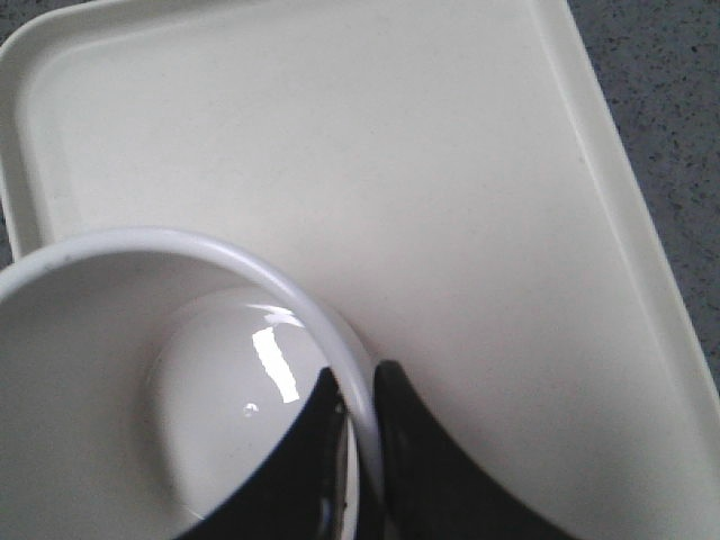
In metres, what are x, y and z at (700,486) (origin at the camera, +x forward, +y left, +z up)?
(0.196, -0.121, -0.081)

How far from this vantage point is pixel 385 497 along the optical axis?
0.068 metres

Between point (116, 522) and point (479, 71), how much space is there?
0.193 meters

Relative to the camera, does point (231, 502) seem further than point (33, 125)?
No

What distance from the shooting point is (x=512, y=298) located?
7.99 inches

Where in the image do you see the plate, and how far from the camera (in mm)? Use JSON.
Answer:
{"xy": [450, 181], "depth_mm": 208}

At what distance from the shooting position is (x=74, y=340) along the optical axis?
0.465ft

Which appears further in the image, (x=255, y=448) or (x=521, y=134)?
(x=521, y=134)

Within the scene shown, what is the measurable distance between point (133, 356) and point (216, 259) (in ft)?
0.235

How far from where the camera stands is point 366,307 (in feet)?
0.655

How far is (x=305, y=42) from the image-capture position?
0.700 ft

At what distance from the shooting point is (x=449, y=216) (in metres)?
0.206

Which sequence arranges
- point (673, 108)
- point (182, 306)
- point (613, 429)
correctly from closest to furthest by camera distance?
point (182, 306) < point (613, 429) < point (673, 108)

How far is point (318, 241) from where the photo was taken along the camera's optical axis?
202 millimetres

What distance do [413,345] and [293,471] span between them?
0.127 m

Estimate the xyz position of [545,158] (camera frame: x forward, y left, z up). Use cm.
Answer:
(21.1, -7.2, 3.8)

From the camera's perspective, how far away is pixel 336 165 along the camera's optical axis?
8.14 inches

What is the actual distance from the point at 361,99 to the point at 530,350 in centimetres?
11.2
